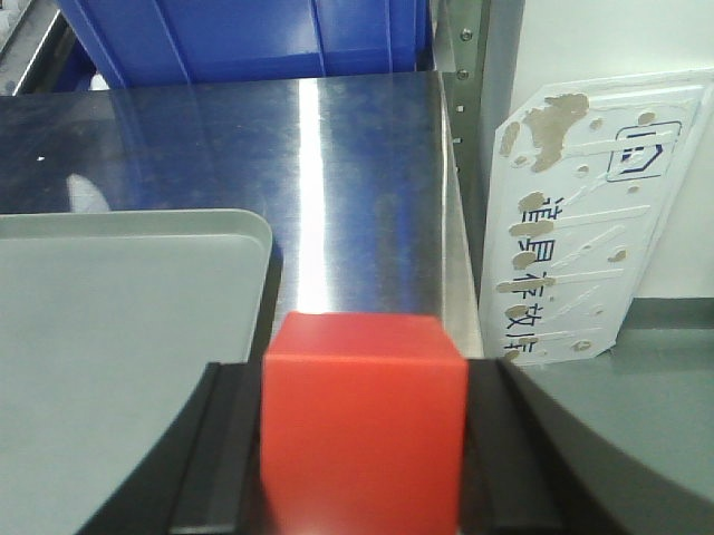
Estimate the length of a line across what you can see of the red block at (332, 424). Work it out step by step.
Actual span ≈ 3.3 cm
Opposite edges: (261, 424), (464, 424)
Span in the image = 464 - 261 = 203 px
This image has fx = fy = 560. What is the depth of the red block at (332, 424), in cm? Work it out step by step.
Depth = focal length * actual span / span in the image = 560 * 3.3 / 203 = 9.1 cm
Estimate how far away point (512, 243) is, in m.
0.94
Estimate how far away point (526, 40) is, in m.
0.70
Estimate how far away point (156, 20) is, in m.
0.51
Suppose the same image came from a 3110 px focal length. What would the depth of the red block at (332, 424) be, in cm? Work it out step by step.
Depth = focal length * actual span / span in the image = 3110 * 3.3 / 203 = 50.6 cm
